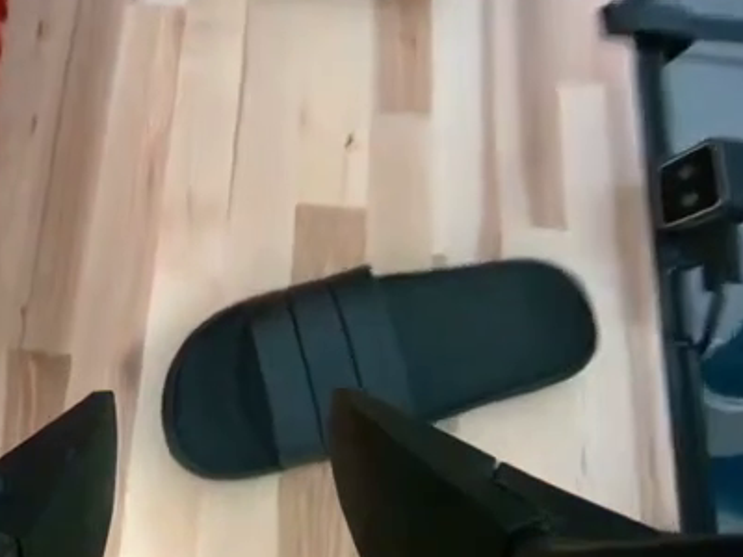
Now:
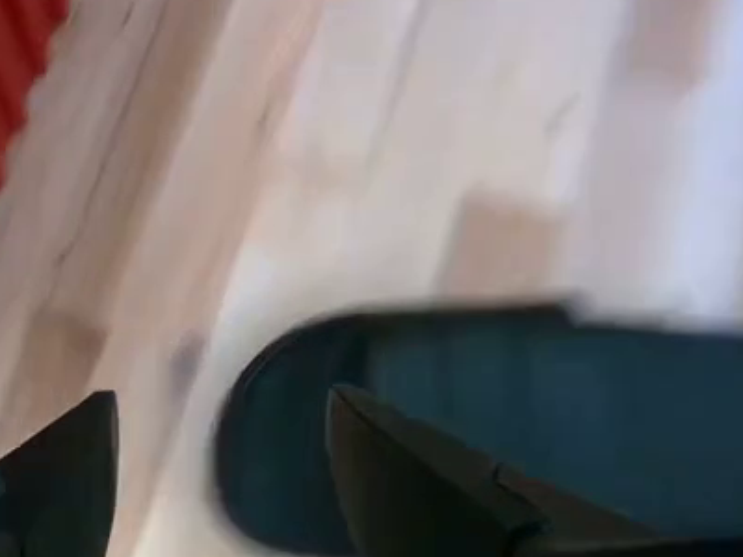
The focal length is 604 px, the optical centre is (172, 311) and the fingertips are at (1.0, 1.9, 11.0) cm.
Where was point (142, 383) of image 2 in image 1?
[103, 386]
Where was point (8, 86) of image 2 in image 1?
out of view
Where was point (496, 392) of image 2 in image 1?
[334, 335]
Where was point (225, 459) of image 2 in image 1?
[174, 422]
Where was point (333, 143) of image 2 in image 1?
[202, 188]
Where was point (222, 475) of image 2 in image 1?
[174, 433]
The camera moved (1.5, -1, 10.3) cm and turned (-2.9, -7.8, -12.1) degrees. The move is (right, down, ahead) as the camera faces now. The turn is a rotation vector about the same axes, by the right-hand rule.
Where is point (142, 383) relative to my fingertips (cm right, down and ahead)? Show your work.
Same point in image 1: (103, 386)
Lens distortion: small
Without the rotation = (103, 386) rotated by (2.9, 7.8, 12.1) degrees = (174, 348)
Parallax in y = 348 - 383 = -35 px
Pixels from centre = 348 - 311 = 37 px
Depth = (focal length * move down - pixels from centre * move ahead) / parallax = (604 * (-1) - 37 * 10.3) / (-35) = (-604 - 381.1) / (-35) = -985.1 / (-35) = 28.1 cm
Right of the camera = (x - centre x) * depth / focal length = (142 - 172) * 28.1 / 604 = -1.4 cm
Down from the camera = (y - centre y) * depth / focal length = (383 - 311) * 28.1 / 604 = 3.3 cm
From the fingertips = (right, down, depth) - fingertips = (-1.4, 3.3, 28.1) - (1.0, 1.9, 11.0) = (-2.4, 1.4, 17.1) cm
Is that point where the fingertips would close? no
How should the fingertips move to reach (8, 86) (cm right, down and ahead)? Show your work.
Same point in image 1: out of view, so can't triangulate
Depth by eye: about 26.2 cm
Right of the camera: about -7.2 cm
Down from the camera: about -9.9 cm
From the fingertips = (right, down, depth) - fingertips = (-7.2, -9.9, 26.2) - (1.0, 1.9, 11.0) = (-8.2, -11.8, 15.2) cm
Is that point where the fingertips would close? no
